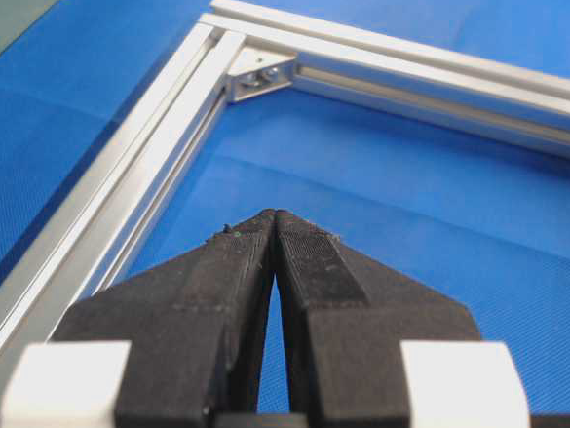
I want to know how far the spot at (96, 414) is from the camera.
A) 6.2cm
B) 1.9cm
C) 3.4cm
A)

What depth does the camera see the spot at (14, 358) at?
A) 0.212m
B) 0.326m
A)

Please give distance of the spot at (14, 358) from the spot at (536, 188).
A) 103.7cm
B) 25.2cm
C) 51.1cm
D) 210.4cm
B)

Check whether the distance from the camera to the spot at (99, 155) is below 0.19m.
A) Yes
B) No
B)

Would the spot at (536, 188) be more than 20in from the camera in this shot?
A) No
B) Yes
A)

